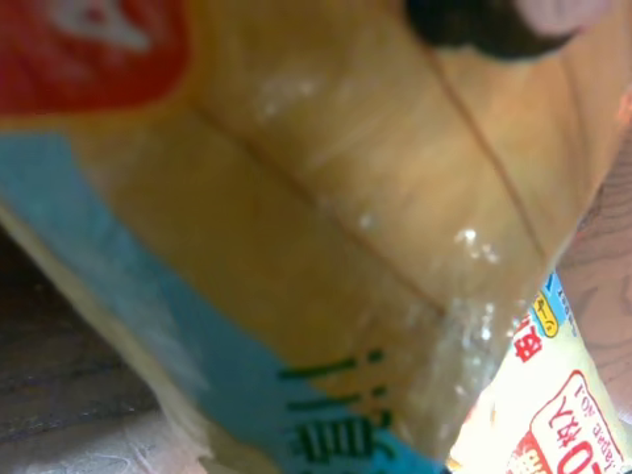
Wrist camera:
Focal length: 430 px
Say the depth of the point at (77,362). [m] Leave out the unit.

0.078

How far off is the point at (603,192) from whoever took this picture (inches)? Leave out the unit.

8.5

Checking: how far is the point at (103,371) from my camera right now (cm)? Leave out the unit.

8.2

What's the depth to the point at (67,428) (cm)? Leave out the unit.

7.9

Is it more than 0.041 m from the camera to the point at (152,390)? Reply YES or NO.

YES

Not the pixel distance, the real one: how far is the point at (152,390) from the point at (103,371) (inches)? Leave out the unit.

0.4

